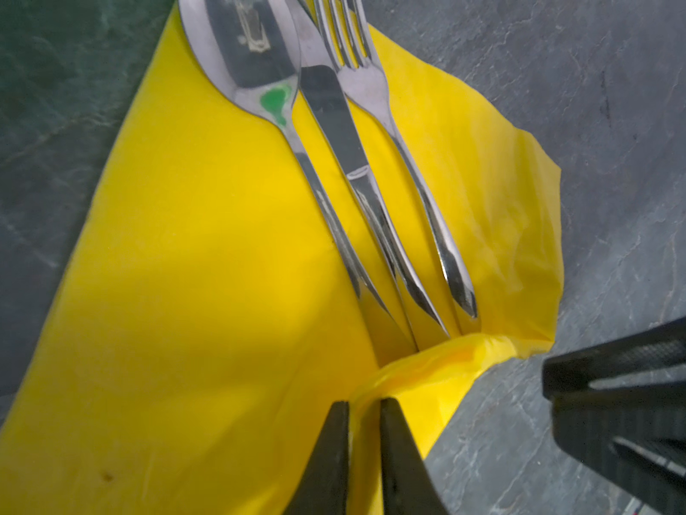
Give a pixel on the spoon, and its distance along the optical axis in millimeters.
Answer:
(245, 54), 98 millimeters

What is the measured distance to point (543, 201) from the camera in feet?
0.49

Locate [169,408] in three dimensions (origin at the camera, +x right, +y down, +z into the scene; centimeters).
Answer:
(-5.4, 4.5, 9.5)

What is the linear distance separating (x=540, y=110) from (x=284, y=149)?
0.496ft

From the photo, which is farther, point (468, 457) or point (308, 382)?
point (468, 457)

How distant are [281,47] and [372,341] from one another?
0.356ft

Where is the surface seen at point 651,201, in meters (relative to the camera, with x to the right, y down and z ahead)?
(0.232, -0.039, 0.203)

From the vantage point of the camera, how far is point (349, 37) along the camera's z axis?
0.12 metres

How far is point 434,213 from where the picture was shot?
0.414ft

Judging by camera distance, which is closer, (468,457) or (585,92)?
(468,457)

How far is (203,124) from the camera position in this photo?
0.328 feet

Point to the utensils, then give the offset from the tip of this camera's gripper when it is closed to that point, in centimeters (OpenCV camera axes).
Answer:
[357, 170], offset (0.1, -8.3, 2.2)

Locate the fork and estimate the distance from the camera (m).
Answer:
[371, 89], 0.119 m

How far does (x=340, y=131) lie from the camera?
11.5 centimetres

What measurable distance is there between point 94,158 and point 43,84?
22 millimetres

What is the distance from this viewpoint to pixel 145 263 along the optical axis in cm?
9.4

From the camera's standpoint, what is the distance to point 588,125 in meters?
0.18

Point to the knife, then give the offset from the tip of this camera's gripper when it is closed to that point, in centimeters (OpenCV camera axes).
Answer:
(330,112), offset (-1.0, -10.3, 1.9)

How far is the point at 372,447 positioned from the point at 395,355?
0.04 metres

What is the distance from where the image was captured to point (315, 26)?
11.2 centimetres

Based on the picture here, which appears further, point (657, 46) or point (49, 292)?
point (657, 46)
